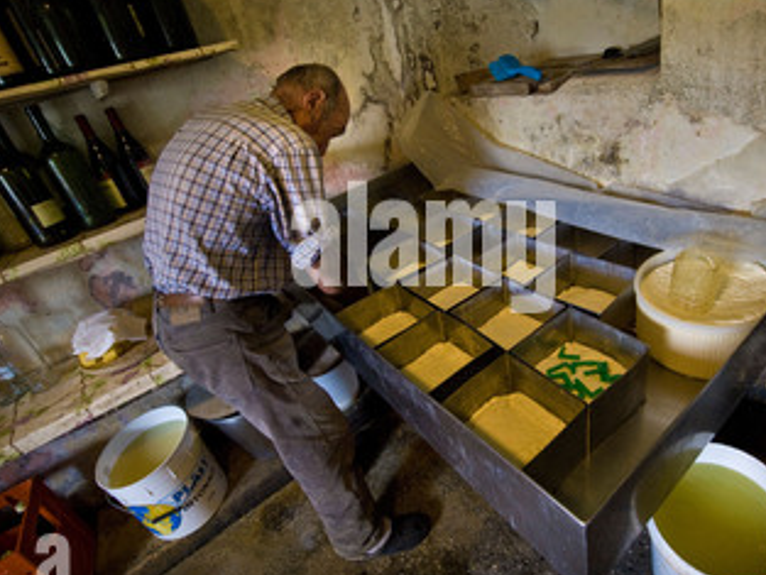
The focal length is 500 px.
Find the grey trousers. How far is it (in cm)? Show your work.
Position in the image: (277, 407)
Endpoints: (201, 307), (383, 541)
Apparent size = √((383 - 201)² + (541 - 307)²) = 296 px
Physical size ≈ 76.8 cm
Depth = focal length · physical size / apparent size = 500 · 76.8 / 296 = 129.7 cm
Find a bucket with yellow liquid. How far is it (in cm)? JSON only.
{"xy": [728, 539], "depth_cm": 114.6}
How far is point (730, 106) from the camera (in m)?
1.211
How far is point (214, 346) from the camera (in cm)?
126.8
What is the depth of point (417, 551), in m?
1.455
